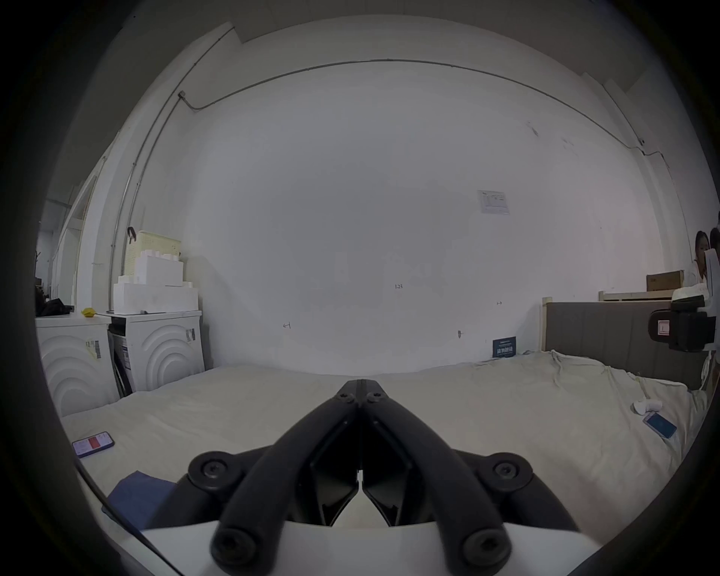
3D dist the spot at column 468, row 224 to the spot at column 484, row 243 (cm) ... 15.1
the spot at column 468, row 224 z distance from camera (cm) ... 113.3
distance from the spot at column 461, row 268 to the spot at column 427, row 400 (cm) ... 75.7
